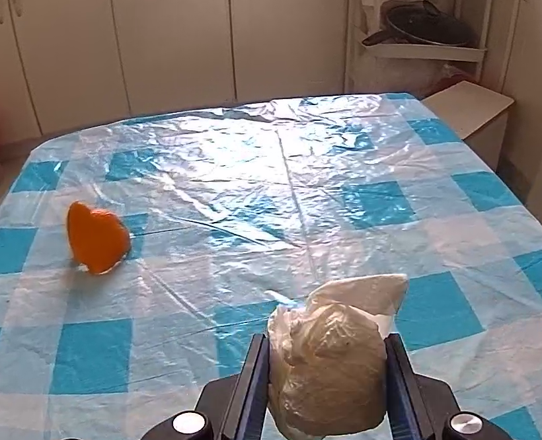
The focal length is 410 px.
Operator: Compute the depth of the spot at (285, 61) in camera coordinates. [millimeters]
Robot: Around 1255 millimeters.
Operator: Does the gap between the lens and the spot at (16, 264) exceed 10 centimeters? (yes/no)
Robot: yes
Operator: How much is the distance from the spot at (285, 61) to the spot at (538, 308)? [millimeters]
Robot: Looks like 1185 millimeters.
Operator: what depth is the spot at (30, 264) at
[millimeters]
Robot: Approximately 297 millimeters.
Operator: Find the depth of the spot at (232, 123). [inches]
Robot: Maybe 17.8 inches.
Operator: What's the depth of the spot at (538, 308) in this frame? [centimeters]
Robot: It's roughly 22.9 centimeters from the lens.
